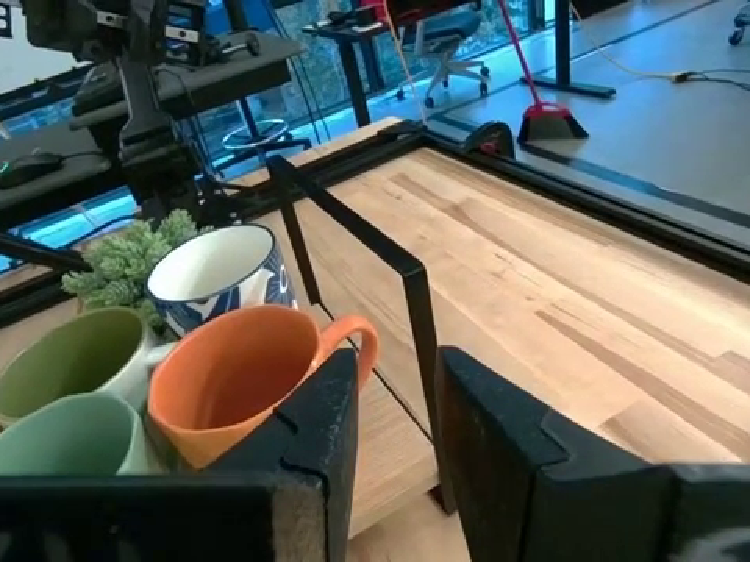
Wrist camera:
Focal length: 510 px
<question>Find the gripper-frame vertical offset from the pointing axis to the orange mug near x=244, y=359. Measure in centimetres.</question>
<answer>8.7 cm down</answer>
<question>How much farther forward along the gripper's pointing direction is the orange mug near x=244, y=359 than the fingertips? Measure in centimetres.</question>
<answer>15.7 cm</answer>
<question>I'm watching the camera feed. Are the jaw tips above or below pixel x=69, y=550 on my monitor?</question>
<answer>above</answer>
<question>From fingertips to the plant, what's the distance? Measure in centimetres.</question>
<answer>35.3 cm</answer>
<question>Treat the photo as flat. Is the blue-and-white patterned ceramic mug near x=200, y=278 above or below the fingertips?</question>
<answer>above</answer>
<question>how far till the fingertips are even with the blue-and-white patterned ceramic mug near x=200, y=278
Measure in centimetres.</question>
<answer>21.4 cm</answer>
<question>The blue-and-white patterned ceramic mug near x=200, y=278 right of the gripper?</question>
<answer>no</answer>
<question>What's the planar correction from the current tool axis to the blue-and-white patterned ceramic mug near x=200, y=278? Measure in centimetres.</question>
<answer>10.9 cm left, 5.9 cm down</answer>
